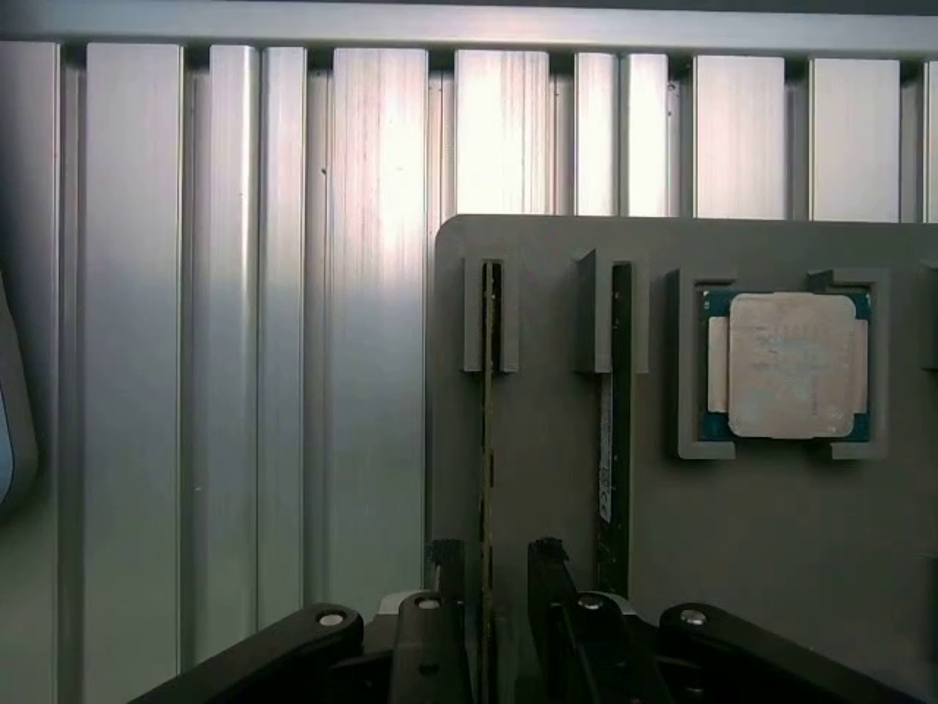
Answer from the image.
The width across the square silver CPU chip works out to 4.0 centimeters.
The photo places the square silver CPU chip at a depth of 17.0 centimeters.
